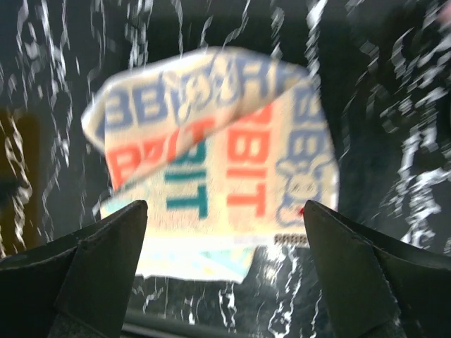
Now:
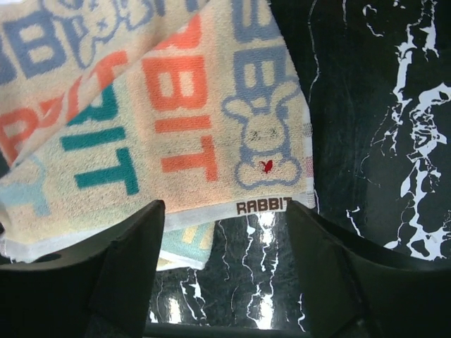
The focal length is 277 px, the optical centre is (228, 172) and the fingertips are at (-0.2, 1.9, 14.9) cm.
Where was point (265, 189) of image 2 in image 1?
[297, 227]
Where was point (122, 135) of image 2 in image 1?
[204, 176]
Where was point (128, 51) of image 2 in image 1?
[216, 119]
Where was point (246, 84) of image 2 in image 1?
[295, 152]
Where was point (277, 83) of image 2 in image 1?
[317, 153]
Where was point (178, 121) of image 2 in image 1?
[244, 171]
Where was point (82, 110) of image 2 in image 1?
[181, 156]
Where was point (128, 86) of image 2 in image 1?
[215, 143]
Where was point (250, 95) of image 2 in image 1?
[296, 159]
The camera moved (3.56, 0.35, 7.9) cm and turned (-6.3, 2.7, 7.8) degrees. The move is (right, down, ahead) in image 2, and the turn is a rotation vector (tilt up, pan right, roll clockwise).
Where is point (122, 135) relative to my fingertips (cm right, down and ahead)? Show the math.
Match in image 1: (204, 176)
Lens distortion: small
Without the rotation = (204, 176) rotated by (6.3, -2.7, -7.8) degrees = (189, 150)
Shift in x = 189 − 122 = 67 px
Pixels from centre = 189 − 228 = -39 px
Depth = (focal length × move right − pixels from centre × move ahead) ÷ shift = (277 × 3.56 − (-39) × 7.9) ÷ 67 = (986.12 − (-308.1)) ÷ 67 = 1294.22 ÷ 67 = 19.3 cm
Right of the camera = (x − centre x) × depth ÷ focal length = (122 − 228) × 19.3 ÷ 277 = -7.4 cm
Down from the camera = (y − centre y) × depth ÷ focal length = (135 − 172) × 19.3 ÷ 277 = -2.6 cm
Offset = (right, down, depth) − fingertips = (-7.4, -2.6, 19.3) − (-0.2, 1.9, 14.9) = (-7.2, -4.5, 4.4) cm
If I closed now, would that point be between the fingertips? no
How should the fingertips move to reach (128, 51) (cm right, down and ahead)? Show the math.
Match in image 1: (216, 119)
Lens distortion: small
Without the rotation = (216, 119) rotated by (6.3, -2.7, -7.8) degrees = (193, 90)
Shift in x = 193 − 128 = 65 px
Pixels from centre = 193 − 228 = -35 px
Depth = (focal length × move right − pixels from centre × move ahead) ÷ shift = (277 × 3.56 − (-35) × 7.9) ÷ 65 = (986.12 − (-276.5)) ÷ 65 = 1262.62 ÷ 65 = 19.4 cm
Right of the camera = (x − centre x) × depth ÷ focal length = (128 − 228) × 19.4 ÷ 277 = -7.0 cm
Down from the camera = (y − centre y) × depth ÷ focal length = (51 − 172) × 19.4 ÷ 277 = -8.5 cm
Offset = (right, down, depth) − fingertips = (-7.0, -8.5, 19.4) − (-0.2, 1.9, 14.9) = (-6.8, -10.4, 4.5) cm
If I closed now, would that point be between the fingertips? no
